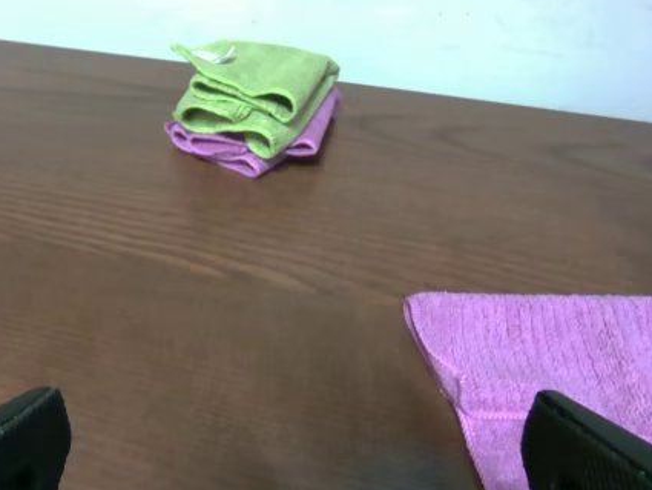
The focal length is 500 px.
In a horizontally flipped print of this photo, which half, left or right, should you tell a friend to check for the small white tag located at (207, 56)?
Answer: right
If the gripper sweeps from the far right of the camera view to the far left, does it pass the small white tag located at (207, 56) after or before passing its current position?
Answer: after
